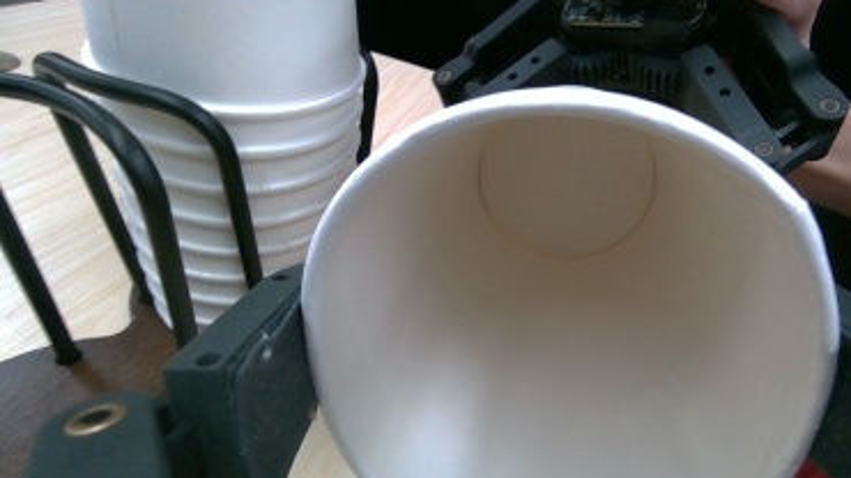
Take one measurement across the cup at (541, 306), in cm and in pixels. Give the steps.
Physical size ≈ 7.4 cm
Edge pixels: (302, 306), (833, 306)
Size in pixels = 833 - 302 = 531 px
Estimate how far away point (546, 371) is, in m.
0.11
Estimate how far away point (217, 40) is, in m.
0.14
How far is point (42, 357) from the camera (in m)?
0.19
